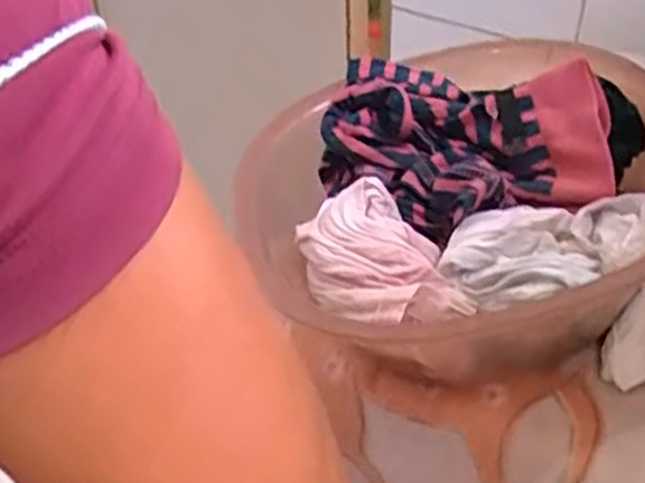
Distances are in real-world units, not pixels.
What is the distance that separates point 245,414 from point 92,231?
0.059 meters

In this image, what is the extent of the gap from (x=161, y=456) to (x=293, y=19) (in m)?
0.977

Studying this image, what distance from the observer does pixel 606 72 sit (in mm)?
534

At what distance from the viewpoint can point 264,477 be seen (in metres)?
0.206

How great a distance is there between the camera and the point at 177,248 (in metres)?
0.206

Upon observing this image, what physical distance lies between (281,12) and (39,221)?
0.989 meters

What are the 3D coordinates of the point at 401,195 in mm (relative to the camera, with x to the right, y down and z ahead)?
(52, -31, 531)

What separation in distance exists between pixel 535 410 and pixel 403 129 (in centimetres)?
20.4

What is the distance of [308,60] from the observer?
3.661 feet

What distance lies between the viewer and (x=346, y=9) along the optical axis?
1.039 metres

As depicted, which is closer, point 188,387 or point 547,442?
point 188,387

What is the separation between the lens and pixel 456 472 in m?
0.502

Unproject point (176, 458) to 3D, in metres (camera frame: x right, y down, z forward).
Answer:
(-0.036, 0.054, 0.201)

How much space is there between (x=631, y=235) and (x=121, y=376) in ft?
1.126

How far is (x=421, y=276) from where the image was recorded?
478mm

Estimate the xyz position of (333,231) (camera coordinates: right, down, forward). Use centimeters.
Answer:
(0.7, -0.6, 50.3)

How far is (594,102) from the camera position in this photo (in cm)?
50.0

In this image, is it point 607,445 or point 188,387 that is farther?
point 607,445

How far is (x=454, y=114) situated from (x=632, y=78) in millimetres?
119

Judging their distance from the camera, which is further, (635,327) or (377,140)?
(377,140)

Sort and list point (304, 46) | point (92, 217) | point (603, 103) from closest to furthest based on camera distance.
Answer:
1. point (92, 217)
2. point (603, 103)
3. point (304, 46)

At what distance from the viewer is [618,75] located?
0.528 metres

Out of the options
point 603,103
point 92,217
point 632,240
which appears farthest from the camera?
point 603,103
